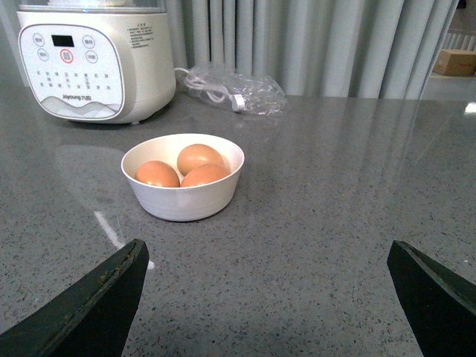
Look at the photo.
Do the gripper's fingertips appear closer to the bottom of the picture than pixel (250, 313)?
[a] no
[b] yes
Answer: [a]
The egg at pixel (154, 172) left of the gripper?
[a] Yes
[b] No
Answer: [a]
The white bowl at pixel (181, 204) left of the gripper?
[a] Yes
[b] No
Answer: [a]
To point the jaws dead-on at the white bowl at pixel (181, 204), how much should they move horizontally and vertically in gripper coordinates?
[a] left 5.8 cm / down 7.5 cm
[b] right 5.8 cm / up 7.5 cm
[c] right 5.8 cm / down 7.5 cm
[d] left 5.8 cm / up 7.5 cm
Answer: [a]
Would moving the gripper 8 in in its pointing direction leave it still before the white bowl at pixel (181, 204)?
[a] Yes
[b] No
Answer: [b]
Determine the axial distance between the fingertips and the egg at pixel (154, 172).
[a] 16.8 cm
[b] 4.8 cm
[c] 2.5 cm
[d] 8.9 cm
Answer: [a]
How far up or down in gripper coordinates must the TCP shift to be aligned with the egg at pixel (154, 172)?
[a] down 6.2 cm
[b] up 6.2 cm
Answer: [a]
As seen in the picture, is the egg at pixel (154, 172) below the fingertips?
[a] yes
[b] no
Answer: [b]
